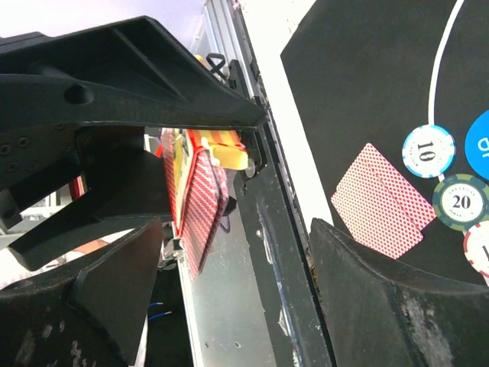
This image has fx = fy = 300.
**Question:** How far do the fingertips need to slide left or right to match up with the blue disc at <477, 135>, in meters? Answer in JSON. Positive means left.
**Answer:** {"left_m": -0.158}

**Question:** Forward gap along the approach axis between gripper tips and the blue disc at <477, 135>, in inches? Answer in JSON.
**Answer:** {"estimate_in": 2.7}

